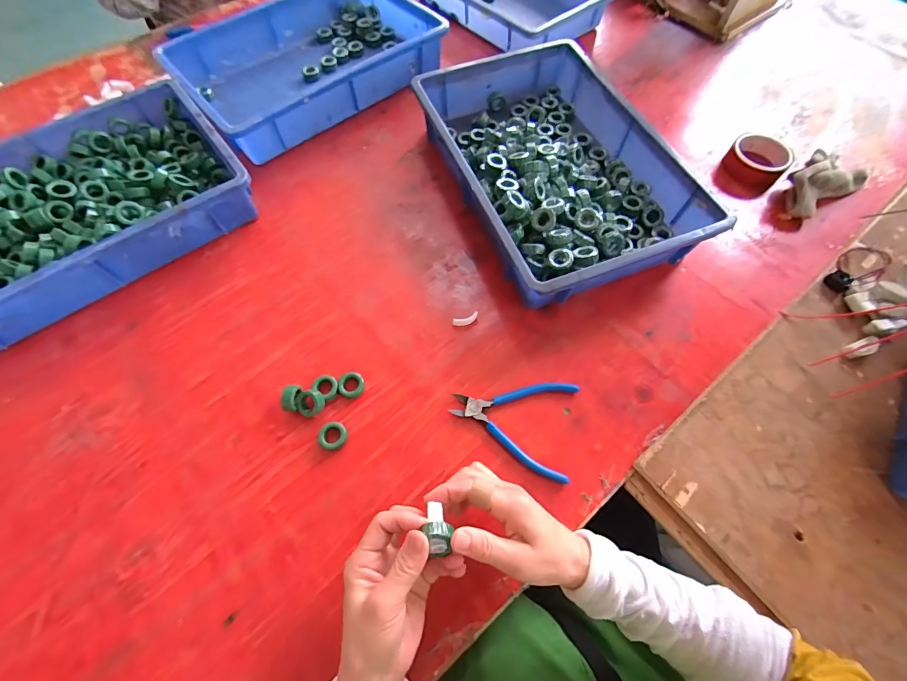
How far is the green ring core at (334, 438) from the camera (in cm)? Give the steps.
Opposite edges: (317, 437), (348, 437)
Actual size across the view ~ 3.5 cm
Size in pixels = 348 - 317 = 31 px
Focal length ~ 380 px
Depth = focal length * actual size / size in pixels = 380 * 3.5 / 31 = 42.9 cm
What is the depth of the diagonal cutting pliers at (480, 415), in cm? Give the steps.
Opposite edges: (454, 394), (568, 483)
Actual size across the view ~ 17.0 cm
Size in pixels = sqrt((568 - 454)**2 + (483 - 394)**2) = 145 px
Depth = focal length * actual size / size in pixels = 380 * 17.0 / 145 = 44.6 cm
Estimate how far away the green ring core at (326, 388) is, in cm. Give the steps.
Opposite edges: (315, 378), (335, 397)
Actual size across the view ~ 3.3 cm
Size in pixels = sqrt((335 - 315)**2 + (397 - 378)**2) = 28 px
Depth = focal length * actual size / size in pixels = 380 * 3.3 / 28 = 44.8 cm
